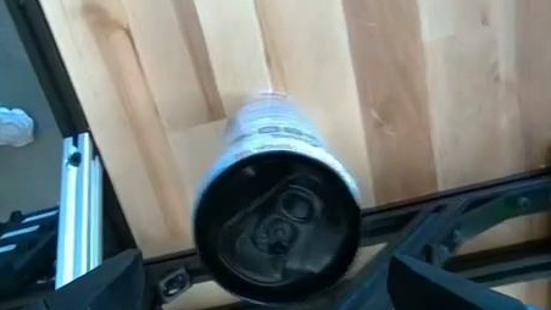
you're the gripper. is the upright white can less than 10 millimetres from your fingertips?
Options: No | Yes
No
